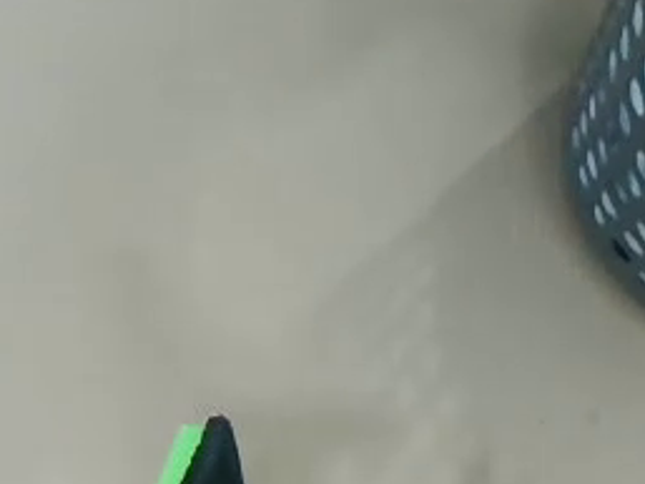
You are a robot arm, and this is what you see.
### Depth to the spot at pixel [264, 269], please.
43.6cm

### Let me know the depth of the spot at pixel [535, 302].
43.6cm

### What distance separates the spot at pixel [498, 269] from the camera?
43.9cm

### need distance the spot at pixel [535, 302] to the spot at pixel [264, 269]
13.2cm

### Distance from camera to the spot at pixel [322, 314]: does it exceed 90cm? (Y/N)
N

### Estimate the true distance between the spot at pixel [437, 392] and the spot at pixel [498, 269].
6.8cm

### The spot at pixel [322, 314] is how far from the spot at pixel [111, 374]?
10.5cm

